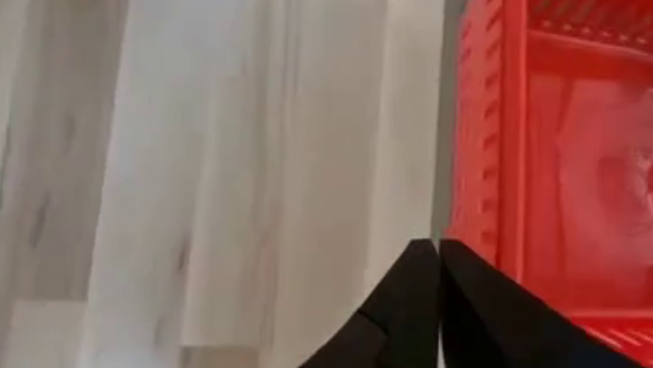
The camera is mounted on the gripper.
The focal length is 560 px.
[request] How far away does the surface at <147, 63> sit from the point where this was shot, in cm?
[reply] 29.5 centimeters.
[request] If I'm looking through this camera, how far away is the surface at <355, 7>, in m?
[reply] 0.319 meters.
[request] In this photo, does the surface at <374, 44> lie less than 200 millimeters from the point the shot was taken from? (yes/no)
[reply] No.
